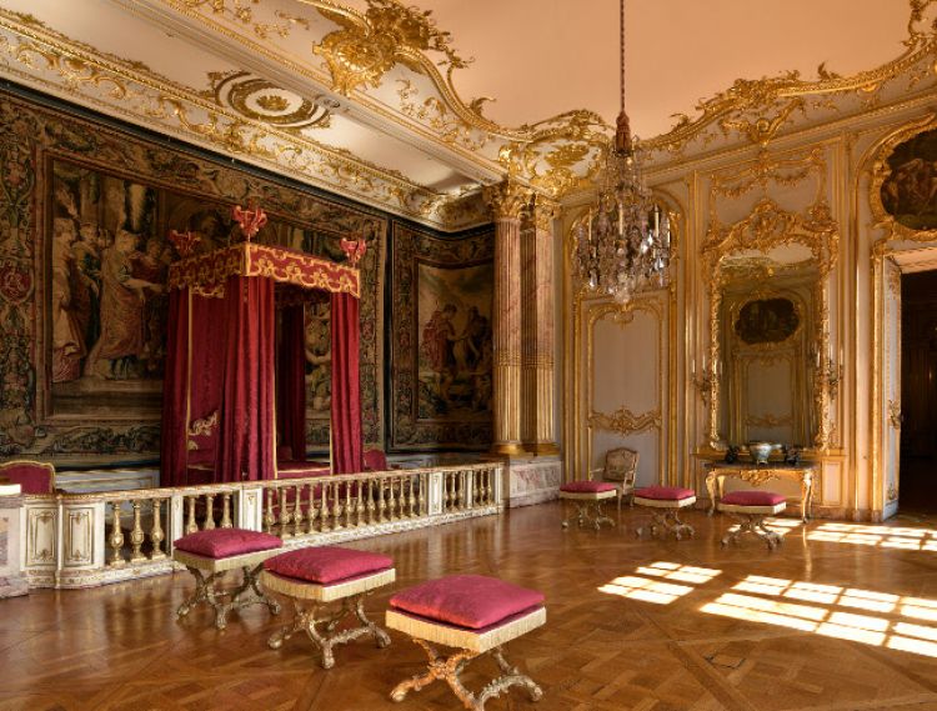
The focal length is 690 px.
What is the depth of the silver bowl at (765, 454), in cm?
791.0
